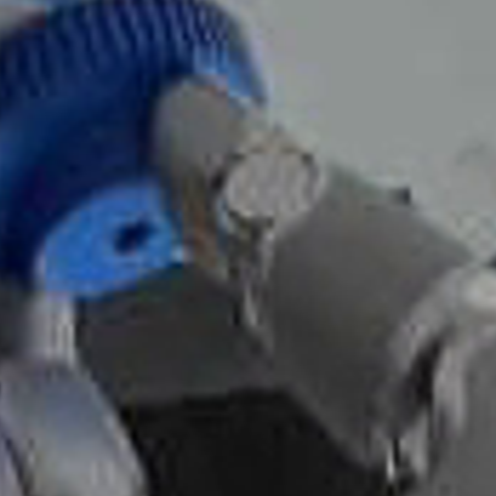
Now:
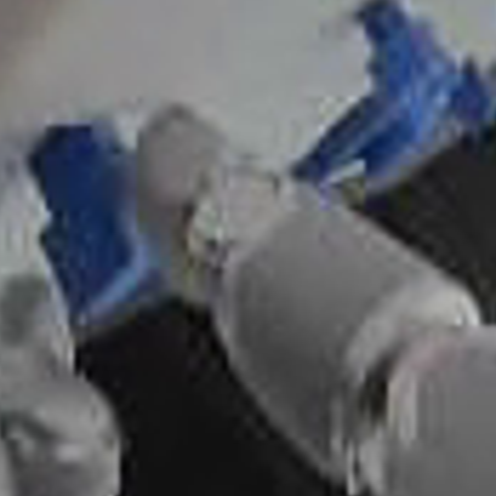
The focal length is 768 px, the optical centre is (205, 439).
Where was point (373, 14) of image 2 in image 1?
out of view
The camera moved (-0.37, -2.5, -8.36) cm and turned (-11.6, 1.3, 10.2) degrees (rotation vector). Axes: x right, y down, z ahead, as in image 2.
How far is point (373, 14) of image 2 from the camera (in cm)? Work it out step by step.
Same point in image 1: out of view, so can't triangulate
Depth by eye: about 12.0 cm
